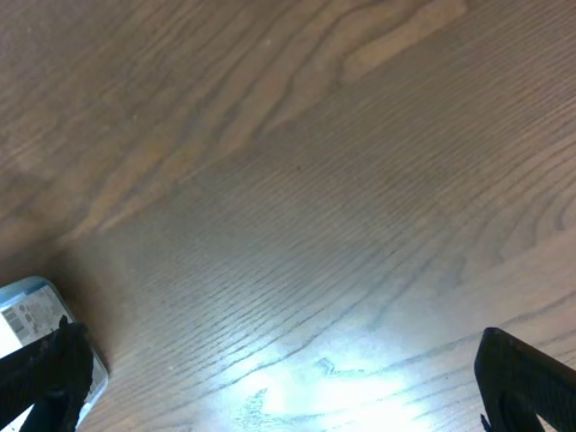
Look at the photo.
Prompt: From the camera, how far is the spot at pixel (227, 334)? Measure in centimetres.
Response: 31.9

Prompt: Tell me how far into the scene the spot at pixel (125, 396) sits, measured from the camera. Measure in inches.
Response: 13.0

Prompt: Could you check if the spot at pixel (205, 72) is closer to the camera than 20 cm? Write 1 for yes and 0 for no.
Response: 0

